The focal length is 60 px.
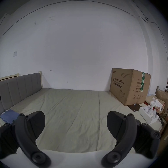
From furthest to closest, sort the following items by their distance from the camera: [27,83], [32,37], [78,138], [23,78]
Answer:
[32,37] > [27,83] > [23,78] > [78,138]

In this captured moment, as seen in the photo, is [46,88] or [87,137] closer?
[87,137]

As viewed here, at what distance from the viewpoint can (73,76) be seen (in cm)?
120.7

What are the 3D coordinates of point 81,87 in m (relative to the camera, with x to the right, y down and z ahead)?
(-0.049, 0.063, 1.264)

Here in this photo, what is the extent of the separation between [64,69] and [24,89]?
82.6cm

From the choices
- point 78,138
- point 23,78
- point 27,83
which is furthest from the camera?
point 27,83

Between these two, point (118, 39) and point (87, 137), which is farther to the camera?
point (118, 39)

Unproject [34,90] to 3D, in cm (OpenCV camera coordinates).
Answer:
(-90.1, 11.1, 90.3)

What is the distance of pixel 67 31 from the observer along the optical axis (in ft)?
3.152

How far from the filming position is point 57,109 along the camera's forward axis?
22.90 inches

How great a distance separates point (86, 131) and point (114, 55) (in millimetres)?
1357

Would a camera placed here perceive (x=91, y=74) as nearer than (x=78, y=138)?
No

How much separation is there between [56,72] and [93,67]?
29.60 inches

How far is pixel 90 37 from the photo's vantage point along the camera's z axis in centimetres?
102.2

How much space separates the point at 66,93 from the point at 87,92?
39.6 centimetres

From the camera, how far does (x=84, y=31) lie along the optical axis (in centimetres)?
97.9

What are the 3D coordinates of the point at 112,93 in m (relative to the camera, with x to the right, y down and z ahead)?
(0.573, 0.188, 1.167)

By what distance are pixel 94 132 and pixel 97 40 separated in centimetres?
141.6

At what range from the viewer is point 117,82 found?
1016mm

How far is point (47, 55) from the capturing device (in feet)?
3.492

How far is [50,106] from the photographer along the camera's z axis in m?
0.607

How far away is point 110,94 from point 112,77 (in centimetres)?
36.0

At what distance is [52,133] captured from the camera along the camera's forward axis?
304 mm
